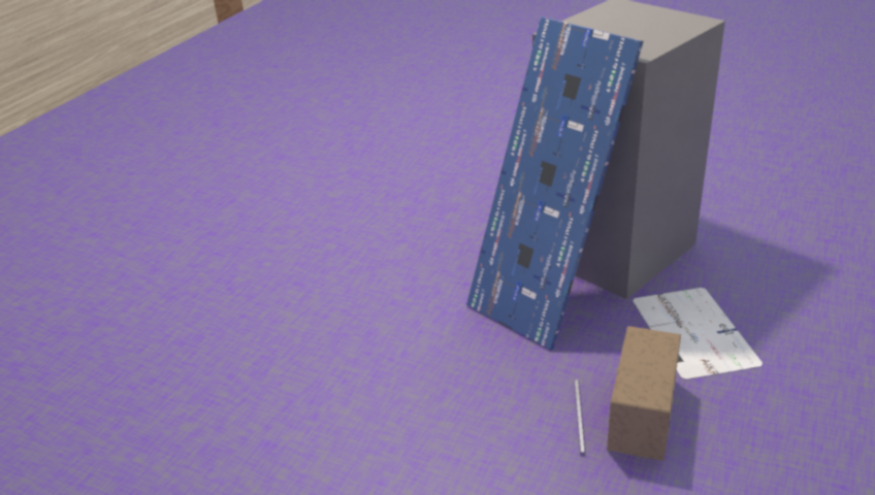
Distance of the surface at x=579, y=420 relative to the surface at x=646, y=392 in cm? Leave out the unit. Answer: 5.1
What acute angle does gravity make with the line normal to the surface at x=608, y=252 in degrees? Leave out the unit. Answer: 90
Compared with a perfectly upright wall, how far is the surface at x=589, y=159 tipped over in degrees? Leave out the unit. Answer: 23
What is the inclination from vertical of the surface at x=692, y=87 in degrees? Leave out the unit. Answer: 0
